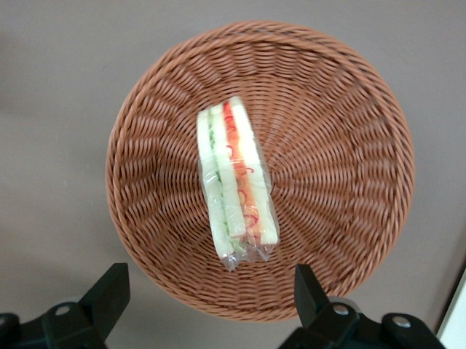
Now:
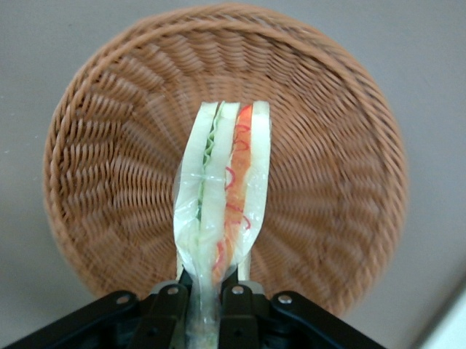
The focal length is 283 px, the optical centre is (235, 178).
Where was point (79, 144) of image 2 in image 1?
[131, 161]
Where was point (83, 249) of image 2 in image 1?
[148, 249]
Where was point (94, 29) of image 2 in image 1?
[123, 66]
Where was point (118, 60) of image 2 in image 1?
[154, 85]
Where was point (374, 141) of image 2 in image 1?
[375, 107]
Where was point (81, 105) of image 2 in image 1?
[129, 128]
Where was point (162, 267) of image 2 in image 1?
[212, 256]
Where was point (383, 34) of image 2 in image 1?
[362, 19]
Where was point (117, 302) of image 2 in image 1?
on the gripper
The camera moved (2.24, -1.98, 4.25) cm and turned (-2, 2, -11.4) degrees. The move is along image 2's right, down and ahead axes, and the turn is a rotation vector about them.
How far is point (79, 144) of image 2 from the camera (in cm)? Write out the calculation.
Same point in image 1: (131, 161)
Lens distortion: small
Without the rotation = (131, 161) rotated by (2, -2, 11.4) degrees = (126, 129)
Disparity in x = 126 − 79 = 47 px
Pixels from centre = 126 − 235 = -109 px
Depth = (focal length × move right − pixels from centre × move ahead) / disparity = (283 × 2.24 − (-109) × 4.25) / 47 = (633.92 − (-463.25)) / 47 = 1097.17 / 47 = 23.3 cm
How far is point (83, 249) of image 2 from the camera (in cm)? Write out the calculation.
Same point in image 1: (148, 249)
Lens distortion: small
Without the rotation = (148, 249) rotated by (2, -2, 11.4) degrees = (126, 220)
Disparity in x = 126 − 83 = 43 px
Pixels from centre = 126 − 235 = -109 px
Depth = (focal length × move right − pixels from centre × move ahead) / disparity = (283 × 2.24 − (-109) × 4.25) / 43 = (633.92 − (-463.25)) / 43 = 1097.17 / 43 = 25.5 cm
